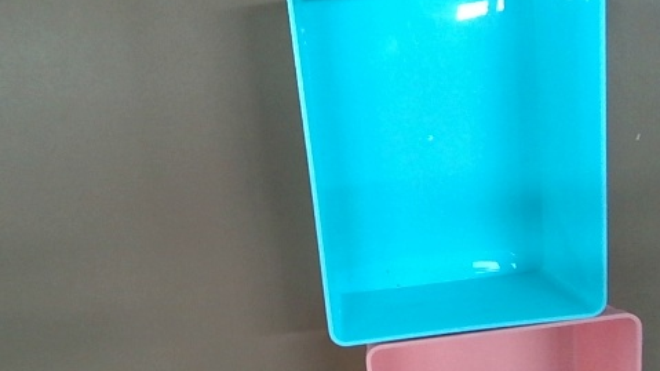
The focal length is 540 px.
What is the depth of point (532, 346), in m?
0.572
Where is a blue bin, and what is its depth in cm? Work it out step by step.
Location: (449, 51)
Endpoints: (307, 151), (604, 114)
Apparent size = √((604 − 307)² + (151 − 114)²) = 299 px
Real size ≈ 25.9 cm
Depth = focal length × real size ÷ apparent size = 540 × 25.9 ÷ 299 = 46.8 cm
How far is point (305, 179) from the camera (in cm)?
54.2
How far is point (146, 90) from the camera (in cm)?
52.6
